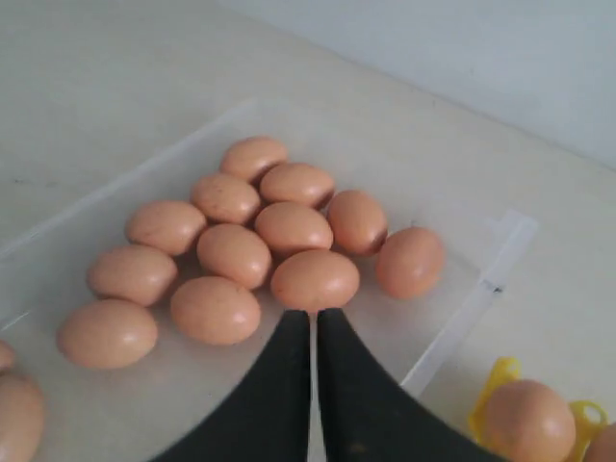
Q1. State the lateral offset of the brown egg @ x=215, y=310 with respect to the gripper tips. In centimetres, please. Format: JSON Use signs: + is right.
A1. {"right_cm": -5.5}

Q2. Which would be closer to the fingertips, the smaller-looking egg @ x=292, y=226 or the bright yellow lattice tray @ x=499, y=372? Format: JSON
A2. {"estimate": "bright yellow lattice tray"}

